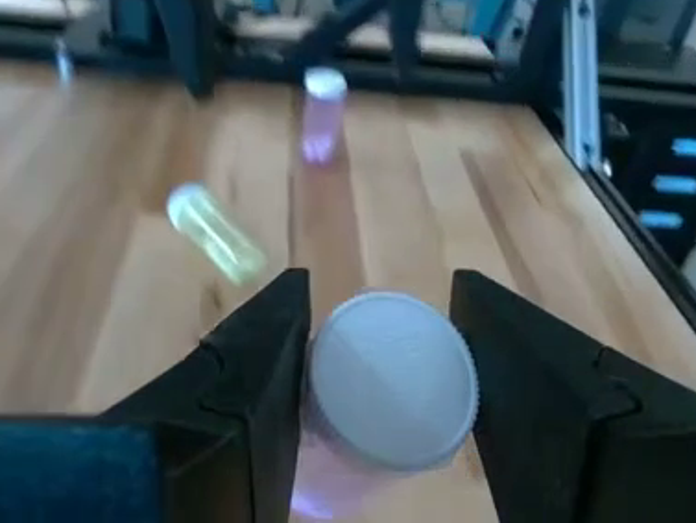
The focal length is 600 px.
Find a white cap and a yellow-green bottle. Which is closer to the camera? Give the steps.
White cap: pixel (386, 376), depth ~ 8.7 cm
Yellow-green bottle: pixel (211, 233), depth ~ 33.4 cm
Depths: 8.7 < 33.4
Answer: white cap
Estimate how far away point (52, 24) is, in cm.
55.1
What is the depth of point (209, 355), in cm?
7.1
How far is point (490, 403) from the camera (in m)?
0.09
